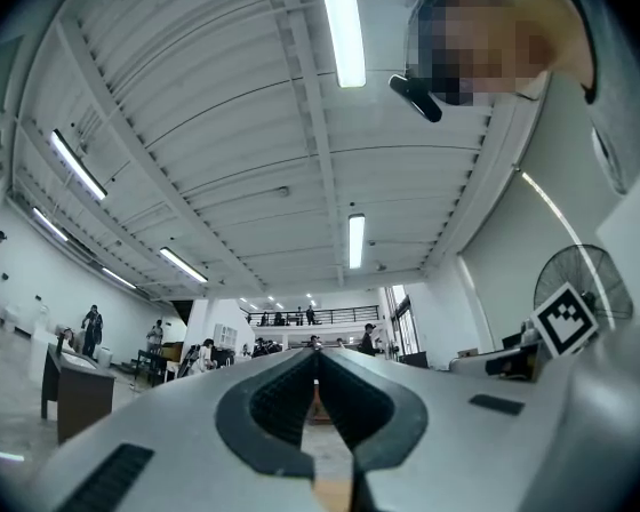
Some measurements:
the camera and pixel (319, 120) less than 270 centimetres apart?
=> yes
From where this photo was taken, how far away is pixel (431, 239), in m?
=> 2.822 metres
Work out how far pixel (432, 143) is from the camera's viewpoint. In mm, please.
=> 1468 millimetres
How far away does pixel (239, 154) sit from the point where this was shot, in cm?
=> 155.5 centimetres
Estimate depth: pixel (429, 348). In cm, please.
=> 344.6 centimetres
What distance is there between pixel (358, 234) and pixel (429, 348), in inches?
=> 138.4 inches
